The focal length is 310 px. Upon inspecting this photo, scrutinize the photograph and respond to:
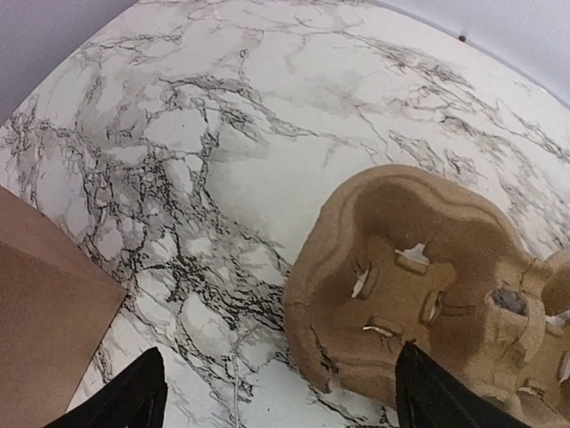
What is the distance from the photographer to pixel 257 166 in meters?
0.199

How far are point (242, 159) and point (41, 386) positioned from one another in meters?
0.195

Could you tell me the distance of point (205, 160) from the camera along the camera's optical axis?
0.679ft

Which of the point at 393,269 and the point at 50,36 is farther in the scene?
the point at 50,36

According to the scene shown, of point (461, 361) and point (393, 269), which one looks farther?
point (393, 269)

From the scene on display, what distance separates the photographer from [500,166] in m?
0.179

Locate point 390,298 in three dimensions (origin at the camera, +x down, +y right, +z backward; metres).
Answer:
(0.047, 0.061, -0.155)

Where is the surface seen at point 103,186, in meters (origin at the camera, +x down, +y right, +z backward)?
(-0.019, -0.133, -0.210)

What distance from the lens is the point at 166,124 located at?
0.226 m

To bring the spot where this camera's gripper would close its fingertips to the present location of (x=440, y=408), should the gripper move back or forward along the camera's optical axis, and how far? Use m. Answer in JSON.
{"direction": "back", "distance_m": 0.031}

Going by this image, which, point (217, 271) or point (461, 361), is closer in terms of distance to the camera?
point (461, 361)

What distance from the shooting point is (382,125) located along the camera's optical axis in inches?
7.97

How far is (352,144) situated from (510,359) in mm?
159

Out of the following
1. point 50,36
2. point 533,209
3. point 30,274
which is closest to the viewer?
point 30,274

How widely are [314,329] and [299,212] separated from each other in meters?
0.080

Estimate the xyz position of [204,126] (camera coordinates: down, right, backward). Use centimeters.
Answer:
(-6.3, -5.5, -21.9)

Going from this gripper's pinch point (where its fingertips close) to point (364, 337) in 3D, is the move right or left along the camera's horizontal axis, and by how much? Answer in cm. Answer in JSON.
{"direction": "right", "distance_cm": 4.2}

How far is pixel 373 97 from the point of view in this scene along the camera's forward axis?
8.41 inches

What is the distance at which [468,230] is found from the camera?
12.9cm

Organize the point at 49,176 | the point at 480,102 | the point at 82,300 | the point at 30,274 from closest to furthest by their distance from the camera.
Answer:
the point at 30,274, the point at 82,300, the point at 480,102, the point at 49,176

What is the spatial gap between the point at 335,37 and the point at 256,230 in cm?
19.3

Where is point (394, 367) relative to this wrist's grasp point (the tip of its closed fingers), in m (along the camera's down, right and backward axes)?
(0.010, 0.046, -0.012)

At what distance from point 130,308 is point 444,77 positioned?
11.57 inches

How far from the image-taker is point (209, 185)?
0.198 metres

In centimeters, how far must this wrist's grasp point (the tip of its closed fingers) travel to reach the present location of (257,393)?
6.8

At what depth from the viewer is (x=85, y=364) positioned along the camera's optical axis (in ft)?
0.501

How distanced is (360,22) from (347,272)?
24.8cm
